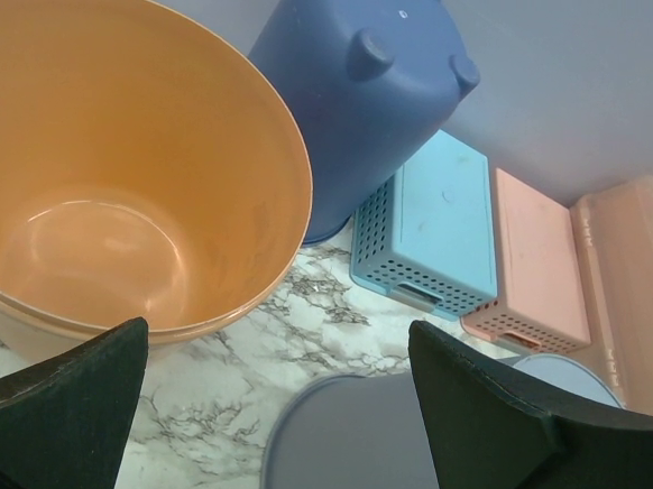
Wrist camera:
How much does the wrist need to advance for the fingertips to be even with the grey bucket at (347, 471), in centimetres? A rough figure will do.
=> 3 centimetres.
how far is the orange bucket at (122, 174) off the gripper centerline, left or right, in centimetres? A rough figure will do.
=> 17 centimetres to the left.
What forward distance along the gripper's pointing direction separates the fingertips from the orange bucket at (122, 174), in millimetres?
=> 288 millimetres.
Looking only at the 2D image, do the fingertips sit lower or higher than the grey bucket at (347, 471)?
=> Higher.
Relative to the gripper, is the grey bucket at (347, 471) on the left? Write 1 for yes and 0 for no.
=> 0
